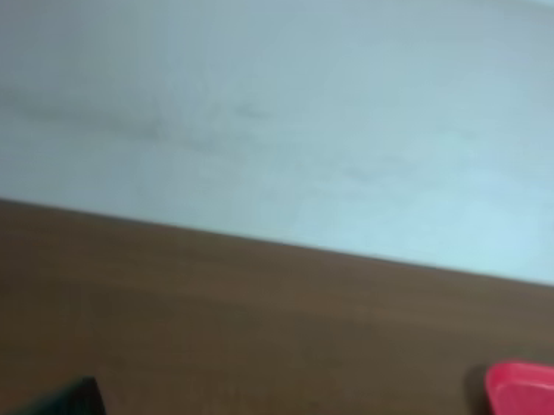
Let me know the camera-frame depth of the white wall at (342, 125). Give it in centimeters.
59.3 centimeters.
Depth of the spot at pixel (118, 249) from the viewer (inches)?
About 23.3 inches from the camera.
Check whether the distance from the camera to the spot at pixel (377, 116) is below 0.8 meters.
yes
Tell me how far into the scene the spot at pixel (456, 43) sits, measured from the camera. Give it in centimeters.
Depth: 54.3 centimeters.
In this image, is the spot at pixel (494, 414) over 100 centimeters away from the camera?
no
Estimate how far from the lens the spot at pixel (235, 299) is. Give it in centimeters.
Looks like 53.3 centimeters.
